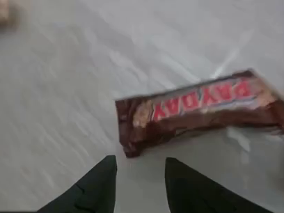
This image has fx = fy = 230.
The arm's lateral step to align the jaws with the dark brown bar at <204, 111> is 4 centimetres right.
